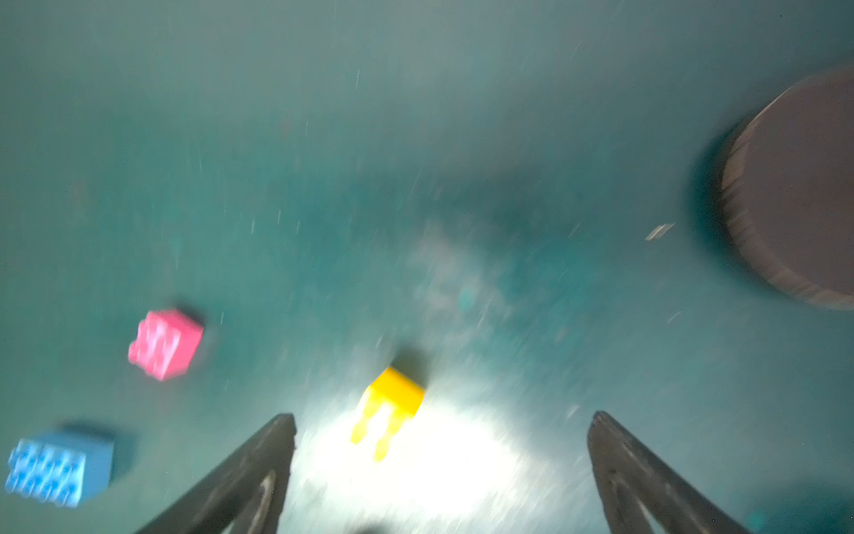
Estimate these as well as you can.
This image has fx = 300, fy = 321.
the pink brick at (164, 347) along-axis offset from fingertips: 108 millimeters.
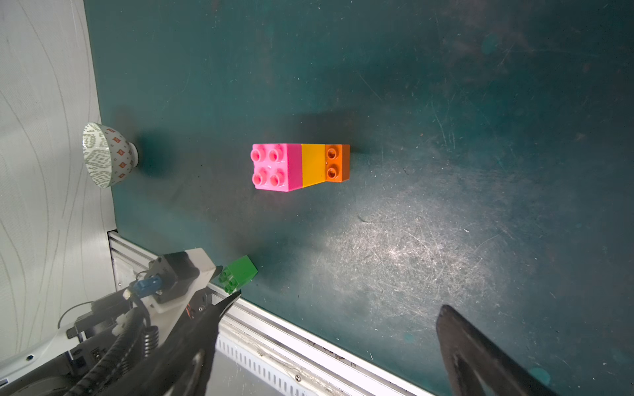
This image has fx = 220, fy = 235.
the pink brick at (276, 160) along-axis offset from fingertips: 86 millimeters.
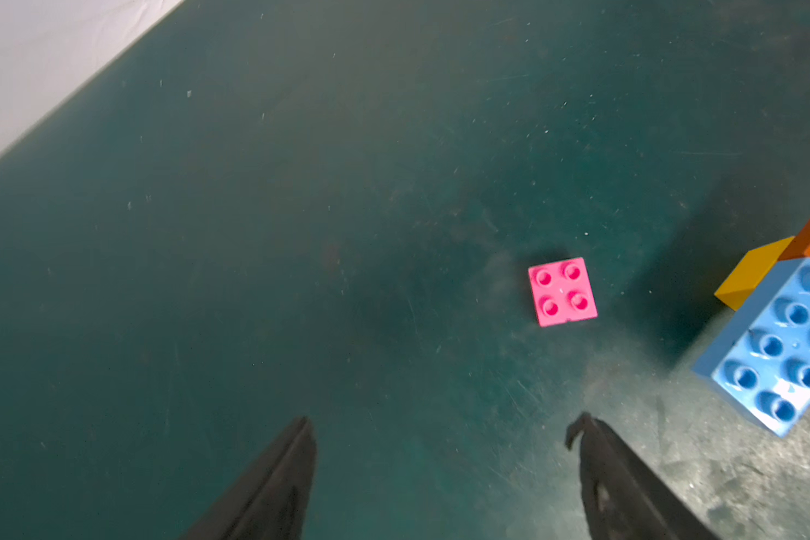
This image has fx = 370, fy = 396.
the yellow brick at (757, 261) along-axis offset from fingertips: 95 millimeters.
